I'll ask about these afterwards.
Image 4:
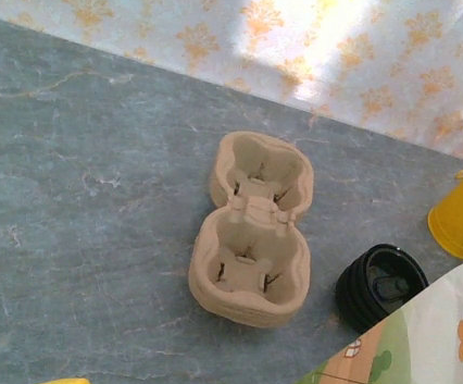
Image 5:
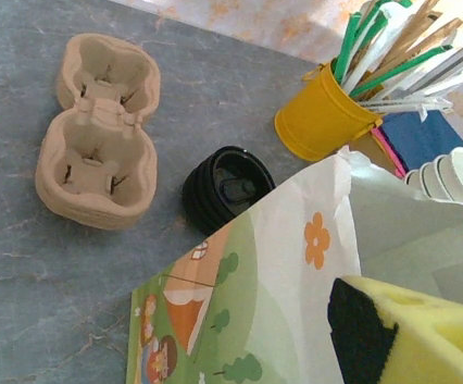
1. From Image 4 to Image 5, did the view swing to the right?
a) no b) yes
b) yes
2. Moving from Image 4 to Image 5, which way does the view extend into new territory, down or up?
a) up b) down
b) down
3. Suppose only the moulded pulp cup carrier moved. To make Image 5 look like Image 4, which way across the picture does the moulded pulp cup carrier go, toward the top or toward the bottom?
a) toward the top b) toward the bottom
b) toward the bottom
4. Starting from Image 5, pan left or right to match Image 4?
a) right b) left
b) left
